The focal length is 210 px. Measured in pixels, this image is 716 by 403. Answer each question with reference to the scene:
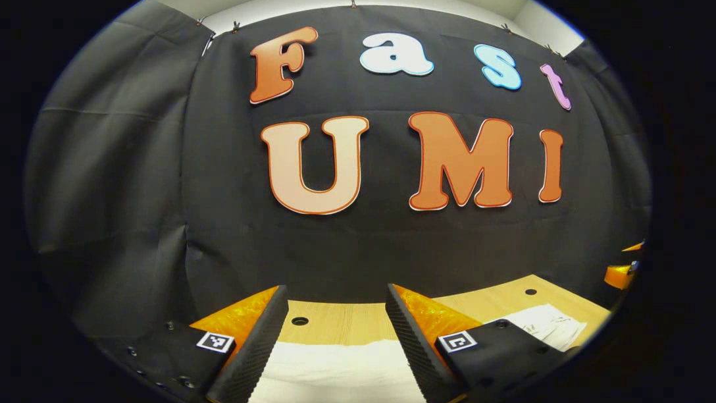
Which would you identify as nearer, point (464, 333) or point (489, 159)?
point (464, 333)

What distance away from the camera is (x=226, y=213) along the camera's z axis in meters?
0.558

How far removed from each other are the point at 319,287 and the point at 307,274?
0.065 metres

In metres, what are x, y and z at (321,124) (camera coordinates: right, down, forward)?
(-0.104, -0.259, 0.575)

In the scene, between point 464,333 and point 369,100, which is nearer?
point 464,333

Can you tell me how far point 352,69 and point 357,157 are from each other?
13.17 inches

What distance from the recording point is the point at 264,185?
1.920ft

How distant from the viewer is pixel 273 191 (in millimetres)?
583

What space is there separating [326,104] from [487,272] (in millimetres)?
844

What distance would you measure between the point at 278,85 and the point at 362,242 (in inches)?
25.02

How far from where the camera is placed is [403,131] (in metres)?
0.565

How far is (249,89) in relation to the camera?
22.43 inches

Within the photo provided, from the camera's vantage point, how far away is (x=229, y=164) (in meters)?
0.560

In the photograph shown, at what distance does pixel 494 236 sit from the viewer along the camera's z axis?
23.57 inches

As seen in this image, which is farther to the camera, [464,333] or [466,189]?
[466,189]

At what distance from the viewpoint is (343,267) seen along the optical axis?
61.1 cm

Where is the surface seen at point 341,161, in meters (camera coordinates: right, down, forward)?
(-0.046, -0.129, 0.580)

